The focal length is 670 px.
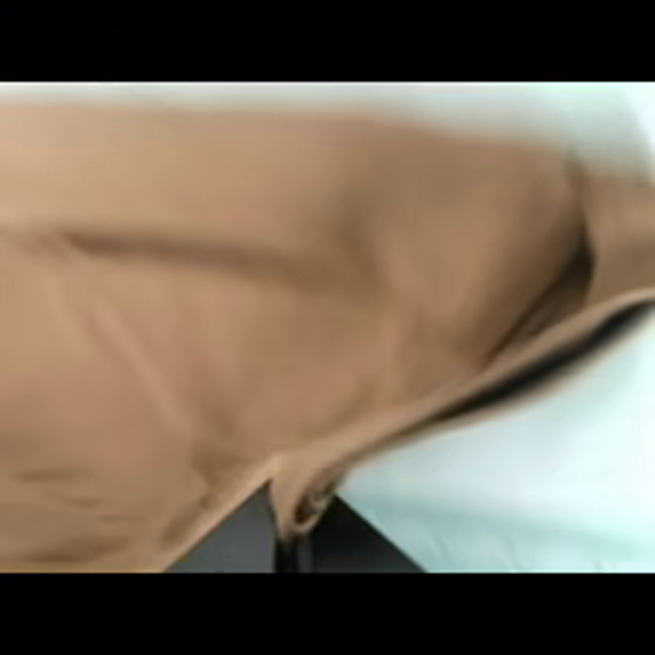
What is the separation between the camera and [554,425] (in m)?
0.264

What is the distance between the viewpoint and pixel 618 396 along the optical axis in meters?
0.247

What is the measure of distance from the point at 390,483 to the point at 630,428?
0.106m

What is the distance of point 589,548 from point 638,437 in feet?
0.168

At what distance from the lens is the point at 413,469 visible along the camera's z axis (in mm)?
304

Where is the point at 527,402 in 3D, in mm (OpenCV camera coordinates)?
(97, 15, 268)

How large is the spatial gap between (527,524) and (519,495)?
0.013 m

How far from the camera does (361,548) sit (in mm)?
141

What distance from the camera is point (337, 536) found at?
14.7cm

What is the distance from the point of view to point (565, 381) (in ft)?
0.845

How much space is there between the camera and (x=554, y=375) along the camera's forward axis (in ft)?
0.852

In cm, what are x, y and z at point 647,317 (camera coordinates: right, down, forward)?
(12.8, -1.7, 23.7)

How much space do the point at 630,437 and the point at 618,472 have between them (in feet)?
0.049

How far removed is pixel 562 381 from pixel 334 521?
0.472 ft

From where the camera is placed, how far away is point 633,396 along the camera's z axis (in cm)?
24.4

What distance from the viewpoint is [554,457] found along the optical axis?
26.6 centimetres

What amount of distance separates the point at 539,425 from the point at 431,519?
0.223ft

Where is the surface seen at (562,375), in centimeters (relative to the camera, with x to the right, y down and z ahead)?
(10.7, 0.4, 25.8)
